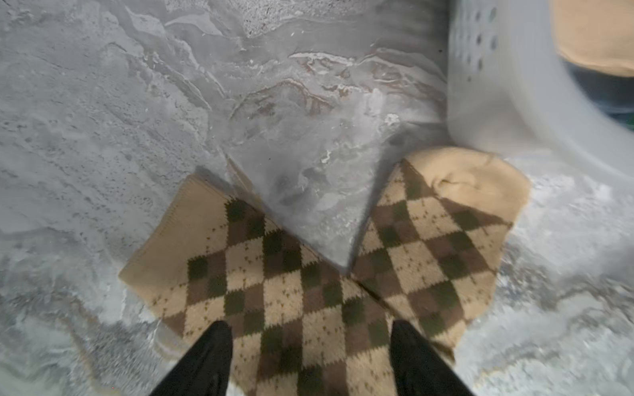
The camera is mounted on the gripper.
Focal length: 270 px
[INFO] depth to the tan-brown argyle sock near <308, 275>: 15.6 cm
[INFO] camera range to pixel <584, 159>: 6.4 cm
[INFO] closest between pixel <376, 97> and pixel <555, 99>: pixel <555, 99>
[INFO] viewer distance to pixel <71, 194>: 15.8 cm
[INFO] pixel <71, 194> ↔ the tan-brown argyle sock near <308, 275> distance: 14.8 cm
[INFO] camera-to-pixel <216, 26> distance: 17.0 cm
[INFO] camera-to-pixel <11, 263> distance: 15.3 cm
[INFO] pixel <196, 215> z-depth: 15.5 cm
